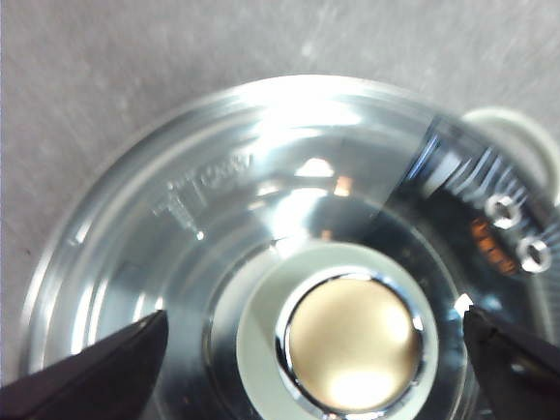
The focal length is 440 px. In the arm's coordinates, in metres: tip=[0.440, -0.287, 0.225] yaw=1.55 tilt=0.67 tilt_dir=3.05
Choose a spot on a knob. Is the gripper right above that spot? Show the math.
Knob: pixel (338, 343)
Going straight down, the gripper lands at: (318, 340)
Error right in the picture ≈ 0.006 m
Error up in the picture ≈ -0.001 m
Picture right, in the arm's axes = (cos(yaw), sin(yaw)) = (cos(1.55), sin(1.55)) = (0.021, 1.000)
Picture up, in the arm's axes = (-sin(yaw), cos(yaw)) = (-1.000, 0.021)
Move = error right * picture right + error up * picture up = 0.006 * (0.021, 1.000) + (-0.001) * (-1.000, 0.021) = (0.001, 0.006) m
New position = tip + move = (0.440, -0.287) + (0.001, 0.006) = (0.441, -0.281) m
Distance to move = sqrt(0.001^2 + 0.006^2) = 0.006 m
Lined up (within 0.02 m)? 0.006 < 0.02, so yes
